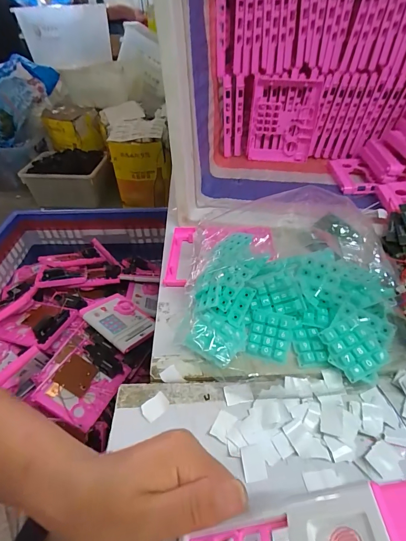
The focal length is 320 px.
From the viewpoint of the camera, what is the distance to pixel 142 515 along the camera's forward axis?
6.40 inches

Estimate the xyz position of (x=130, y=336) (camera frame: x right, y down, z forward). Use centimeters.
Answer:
(-17.1, 15.6, 74.4)

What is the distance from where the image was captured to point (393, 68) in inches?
23.20

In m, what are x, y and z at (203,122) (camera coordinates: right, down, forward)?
(0.001, -0.264, 0.564)

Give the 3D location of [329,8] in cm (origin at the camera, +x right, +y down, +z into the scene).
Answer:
(22.4, -46.5, 55.9)

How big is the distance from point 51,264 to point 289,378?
0.857 metres

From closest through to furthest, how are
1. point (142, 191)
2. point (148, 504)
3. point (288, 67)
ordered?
point (148, 504) → point (288, 67) → point (142, 191)

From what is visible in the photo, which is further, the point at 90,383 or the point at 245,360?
the point at 90,383

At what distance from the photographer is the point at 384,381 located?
13.55 inches

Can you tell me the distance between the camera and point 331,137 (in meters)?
0.681

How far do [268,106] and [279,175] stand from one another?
143 millimetres

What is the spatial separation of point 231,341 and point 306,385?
0.092 meters

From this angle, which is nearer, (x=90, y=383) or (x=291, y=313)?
(x=291, y=313)

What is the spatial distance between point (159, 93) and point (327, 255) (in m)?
2.131

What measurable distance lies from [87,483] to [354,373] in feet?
0.870

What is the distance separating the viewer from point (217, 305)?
373 mm

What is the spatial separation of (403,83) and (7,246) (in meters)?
1.168

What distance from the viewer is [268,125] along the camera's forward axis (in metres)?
0.677

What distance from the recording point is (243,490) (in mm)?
159

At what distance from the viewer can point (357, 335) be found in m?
0.339

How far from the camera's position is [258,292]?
0.388 meters

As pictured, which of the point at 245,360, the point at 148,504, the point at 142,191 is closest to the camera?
the point at 148,504
